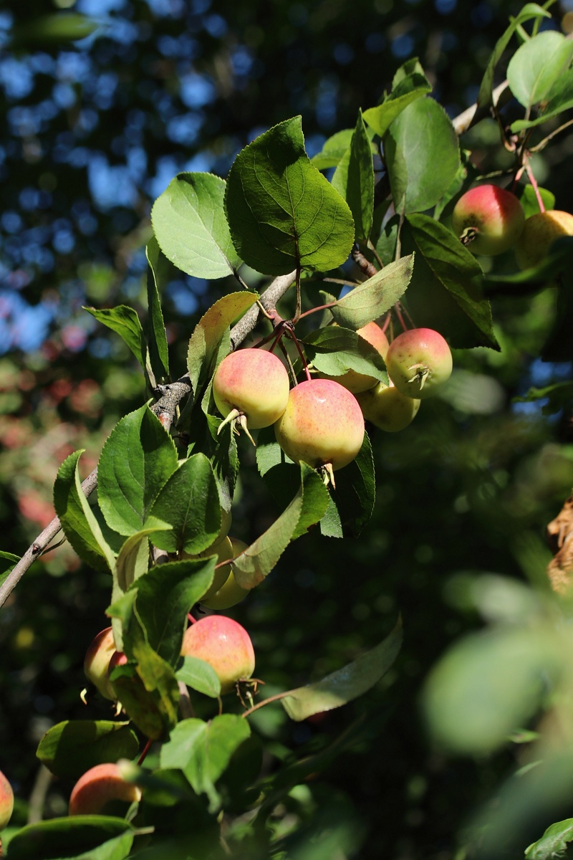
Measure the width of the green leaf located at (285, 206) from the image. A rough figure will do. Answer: 39 mm
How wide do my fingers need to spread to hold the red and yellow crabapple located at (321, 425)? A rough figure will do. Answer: 32 mm
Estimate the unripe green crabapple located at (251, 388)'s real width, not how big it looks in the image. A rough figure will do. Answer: 26 mm
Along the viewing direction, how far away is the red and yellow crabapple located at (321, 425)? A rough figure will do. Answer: 382 mm
